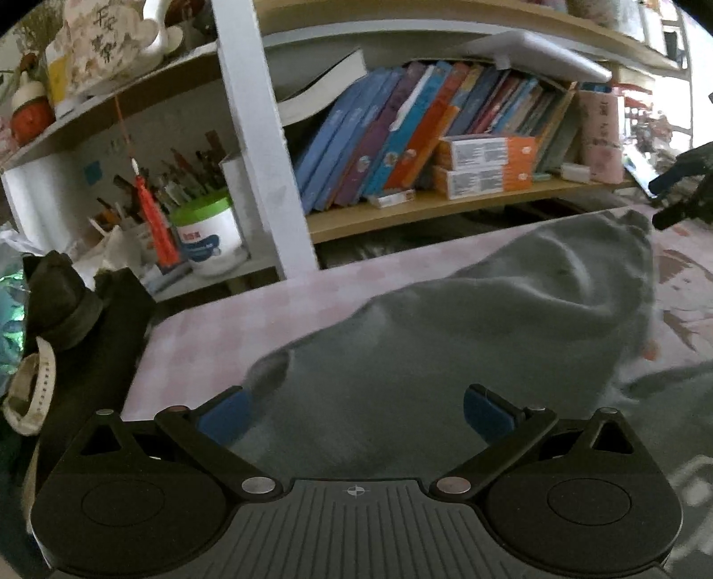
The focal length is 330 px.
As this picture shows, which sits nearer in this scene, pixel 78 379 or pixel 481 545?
pixel 481 545

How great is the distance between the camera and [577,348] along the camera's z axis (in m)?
0.195

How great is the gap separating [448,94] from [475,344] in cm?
36.3

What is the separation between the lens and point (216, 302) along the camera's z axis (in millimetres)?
370

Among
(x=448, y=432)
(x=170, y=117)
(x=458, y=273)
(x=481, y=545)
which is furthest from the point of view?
(x=170, y=117)

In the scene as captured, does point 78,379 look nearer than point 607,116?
Yes

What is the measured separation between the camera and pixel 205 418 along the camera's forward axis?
0.301ft

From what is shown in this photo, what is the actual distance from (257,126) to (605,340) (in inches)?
14.19

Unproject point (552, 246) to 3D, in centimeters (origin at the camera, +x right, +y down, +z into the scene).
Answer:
(21.3, -6.6, 31.4)

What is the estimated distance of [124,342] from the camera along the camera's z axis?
11.92 inches

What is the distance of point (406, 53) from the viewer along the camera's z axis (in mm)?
430

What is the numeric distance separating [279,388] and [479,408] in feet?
0.420

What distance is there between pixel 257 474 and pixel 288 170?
31.9 cm

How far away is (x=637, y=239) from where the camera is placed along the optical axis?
30.3cm

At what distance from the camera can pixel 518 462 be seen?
6.5 cm

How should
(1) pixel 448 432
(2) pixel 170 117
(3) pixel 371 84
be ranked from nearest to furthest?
(1) pixel 448 432 → (3) pixel 371 84 → (2) pixel 170 117

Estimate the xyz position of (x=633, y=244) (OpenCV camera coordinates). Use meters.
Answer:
(0.341, -0.077, 0.300)

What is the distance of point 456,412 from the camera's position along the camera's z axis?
17.9 centimetres

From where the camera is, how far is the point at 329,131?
1.278 feet

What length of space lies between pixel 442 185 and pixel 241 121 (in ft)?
0.876

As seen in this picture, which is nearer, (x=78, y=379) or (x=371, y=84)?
(x=78, y=379)

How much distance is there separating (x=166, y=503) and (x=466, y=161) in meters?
0.441

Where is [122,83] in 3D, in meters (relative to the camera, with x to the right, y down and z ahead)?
(-0.274, -0.261, 0.246)
